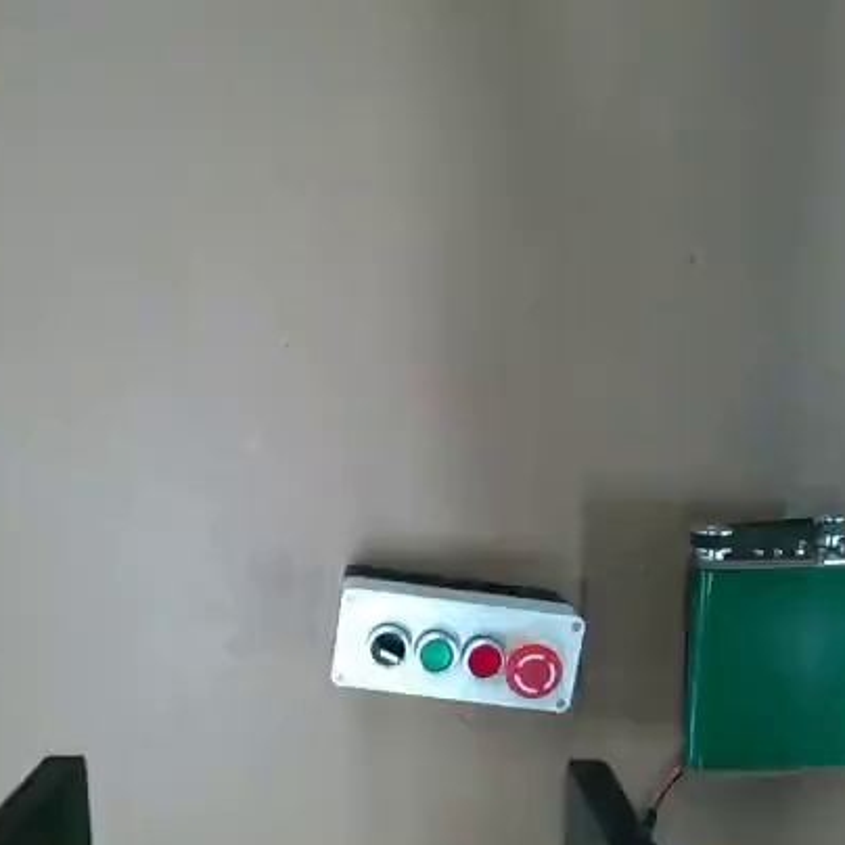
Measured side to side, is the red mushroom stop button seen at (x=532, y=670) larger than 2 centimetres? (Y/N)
Y
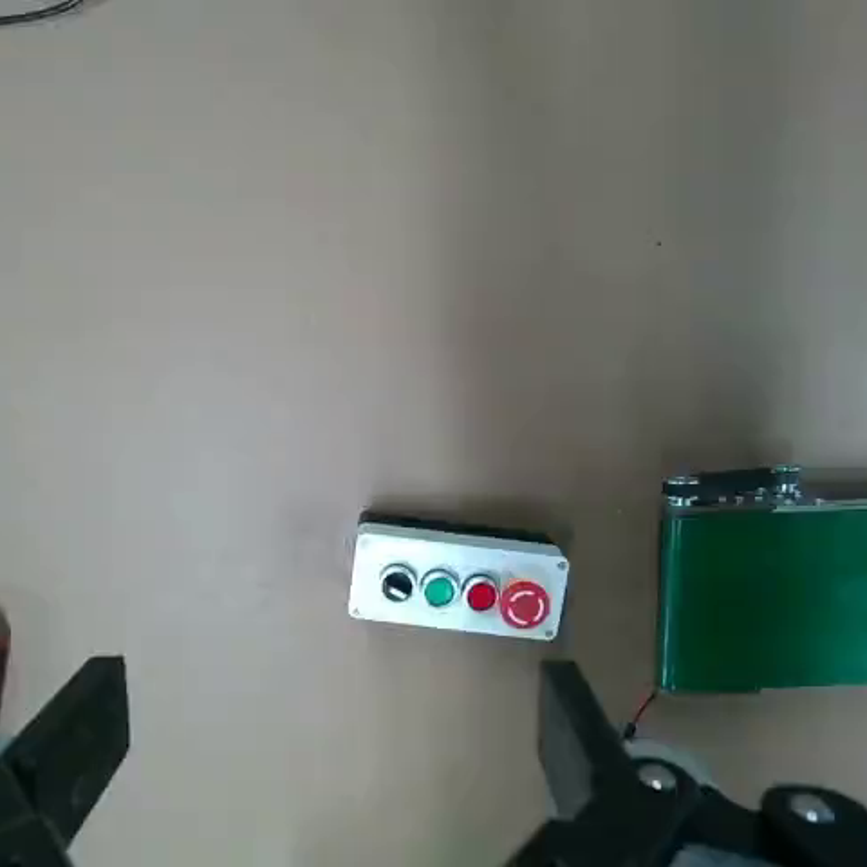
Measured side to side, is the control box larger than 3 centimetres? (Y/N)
Y
